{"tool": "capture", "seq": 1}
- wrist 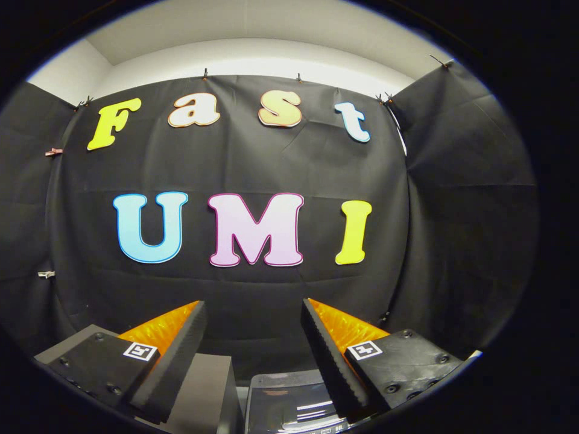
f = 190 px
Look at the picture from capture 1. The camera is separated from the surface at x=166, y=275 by 39.4 cm.
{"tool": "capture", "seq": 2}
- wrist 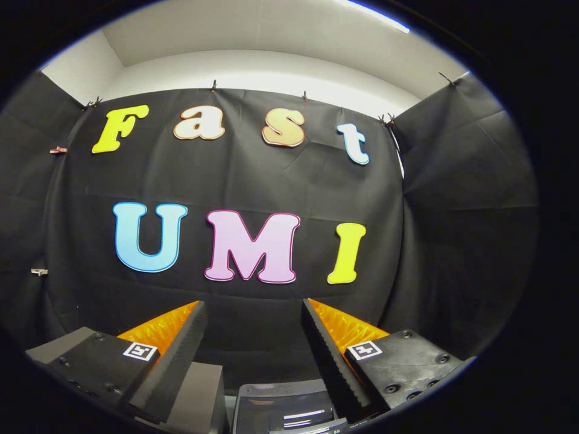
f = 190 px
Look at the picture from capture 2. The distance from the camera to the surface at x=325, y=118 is 57.9 cm.
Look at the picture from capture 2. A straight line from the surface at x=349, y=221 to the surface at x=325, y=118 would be 40.5 cm long.
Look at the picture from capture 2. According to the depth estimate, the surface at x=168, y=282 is 38.5 cm from the camera.
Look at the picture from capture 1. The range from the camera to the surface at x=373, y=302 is 53.1 cm.
